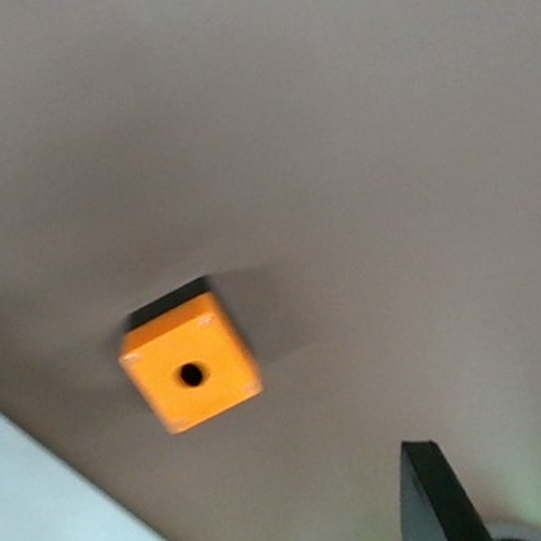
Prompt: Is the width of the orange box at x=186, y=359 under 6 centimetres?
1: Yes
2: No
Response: 2

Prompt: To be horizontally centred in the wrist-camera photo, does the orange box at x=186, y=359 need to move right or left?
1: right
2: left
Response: 1

